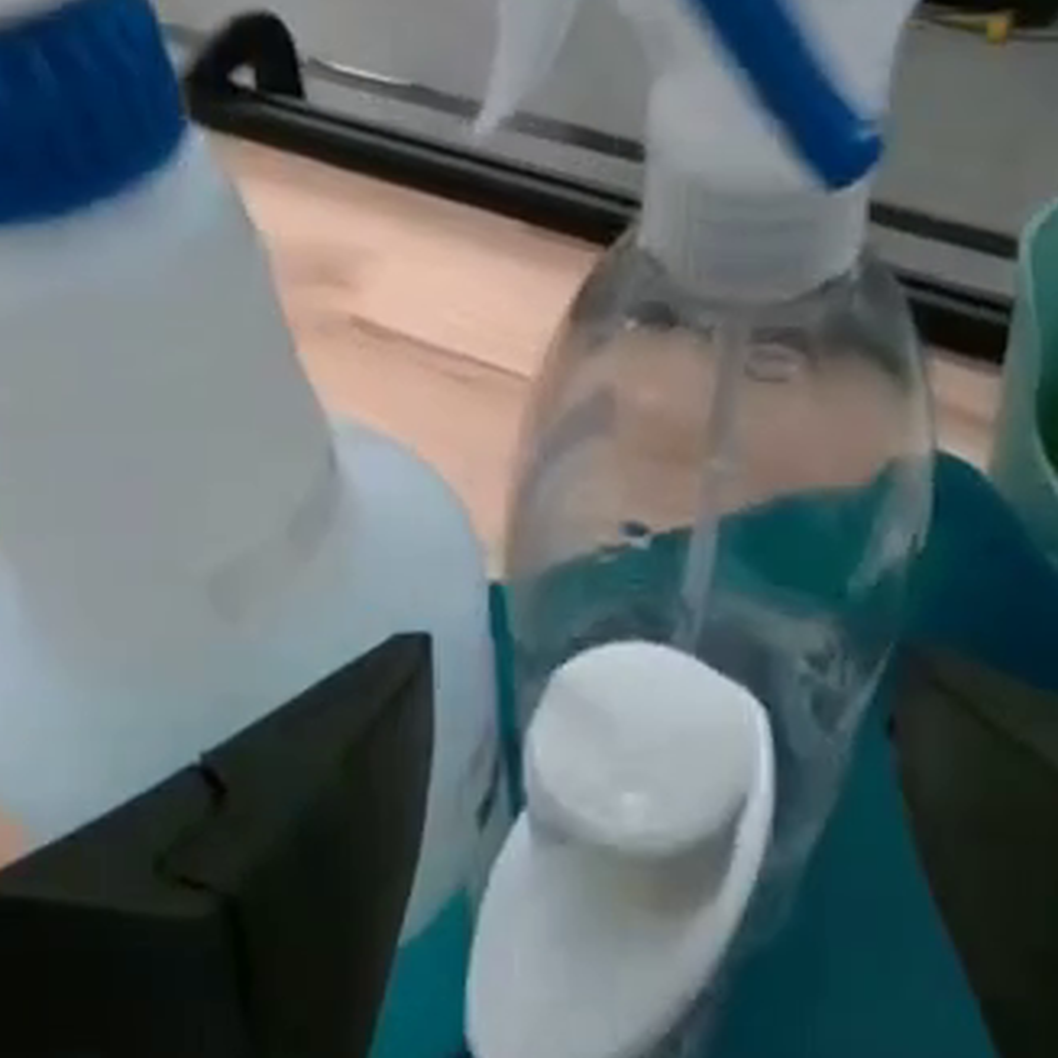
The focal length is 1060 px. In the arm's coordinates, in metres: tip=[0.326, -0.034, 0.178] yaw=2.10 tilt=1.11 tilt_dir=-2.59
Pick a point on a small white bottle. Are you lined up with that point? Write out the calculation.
Small white bottle: pixel (632, 804)
Going straight down, the gripper lands at: (666, 738)
Error right in the image ≈ -0.004 m
Error up in the image ≈ -0.007 m
Image right, in the arm's axes = (cos(yaw), sin(yaw)) = (cos(2.10), sin(2.10)) = (-0.505, 0.863)
Image up, in the arm's axes = (-sin(yaw), cos(yaw)) = (-0.863, -0.505)
Move = error right * image right + error up * image up = -0.004 * (-0.505, 0.863) + (-0.007) * (-0.863, -0.505) = (0.008, 0.000) m
New position = tip + move = (0.326, -0.034) + (0.008, 0.000) = (0.334, -0.034) m
Length of the move = sqrt(0.008^2 + 0.000^2) = 0.008 m
Lined up (within 0.02 m)? 0.008 < 0.02, so yes
